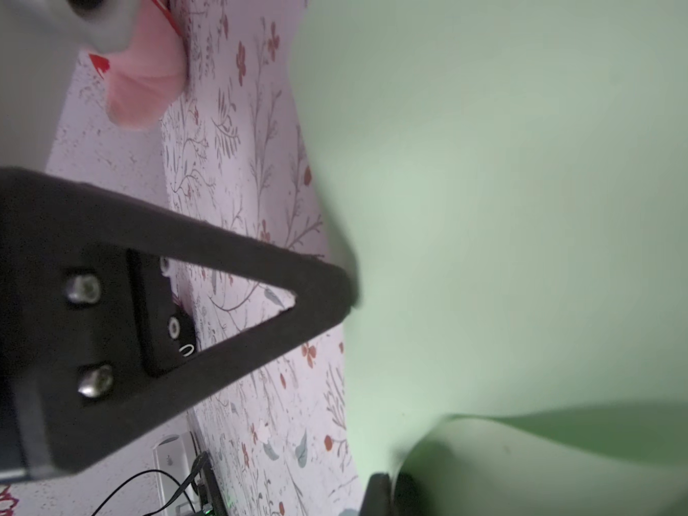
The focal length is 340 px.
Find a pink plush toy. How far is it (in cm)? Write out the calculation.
Location: (145, 73)
Edge pixels: (106, 106), (179, 29)
Apparent size = sqrt((179 - 106)^2 + (106 - 29)^2) = 106 px
True size ≈ 7.5 cm
Distance from the camera = focal length * true size / apparent size = 340 * 7.5 / 106 = 24.1 cm
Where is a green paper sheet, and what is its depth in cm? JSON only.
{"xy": [530, 141], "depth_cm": 5.3}
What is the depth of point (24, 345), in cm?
7.1
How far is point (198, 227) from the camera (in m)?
0.09
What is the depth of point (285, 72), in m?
0.13
